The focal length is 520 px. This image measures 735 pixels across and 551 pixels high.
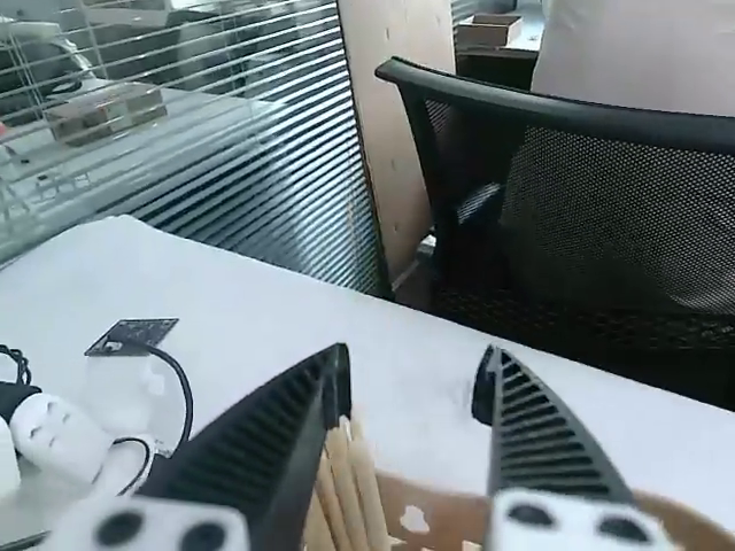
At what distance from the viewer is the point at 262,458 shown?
91 mm

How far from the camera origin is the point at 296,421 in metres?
0.10

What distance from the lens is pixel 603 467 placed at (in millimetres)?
86

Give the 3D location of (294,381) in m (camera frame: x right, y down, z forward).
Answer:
(-0.019, 0.023, 0.113)

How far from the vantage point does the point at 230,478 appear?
87mm

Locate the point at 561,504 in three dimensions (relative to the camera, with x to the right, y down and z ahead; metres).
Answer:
(0.027, 0.034, 0.076)

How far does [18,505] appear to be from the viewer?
29.6cm

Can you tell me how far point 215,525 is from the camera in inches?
2.87

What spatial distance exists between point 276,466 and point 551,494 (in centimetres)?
4.5

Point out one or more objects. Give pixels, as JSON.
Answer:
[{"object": "small circuit board", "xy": [132, 335]}, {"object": "black mesh chair", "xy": [551, 206]}]

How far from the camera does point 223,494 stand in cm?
8.3

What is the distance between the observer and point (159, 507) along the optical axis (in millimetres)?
76
